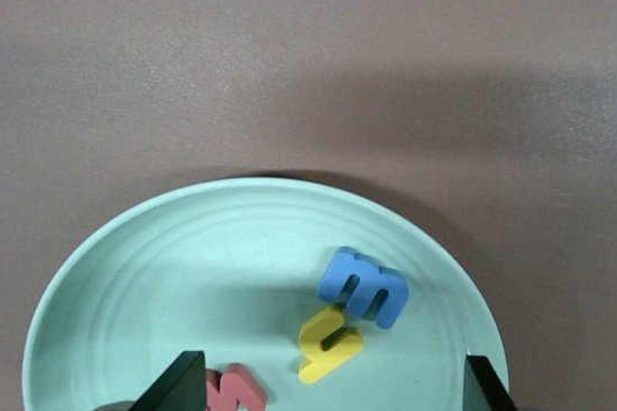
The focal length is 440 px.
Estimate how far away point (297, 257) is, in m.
0.19
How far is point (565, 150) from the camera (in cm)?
18.5
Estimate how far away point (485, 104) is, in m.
0.18
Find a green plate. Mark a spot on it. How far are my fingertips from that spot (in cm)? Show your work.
Where the fingertips would meet: pixel (336, 376), depth: about 16.4 cm
Green plate: pixel (210, 267), depth: about 19.0 cm
Forward = object depth - fingertip depth = 19.0 - 16.4 = 2.6 cm
Right of the fingertips: about -5.6 cm
Down from the fingertips: about -3.8 cm
Distance = sqrt(forward^2 + right^2 + down^2) = sqrt(2.6^2 + (-5.6)^2 + (-3.8)^2) = 7.2 cm
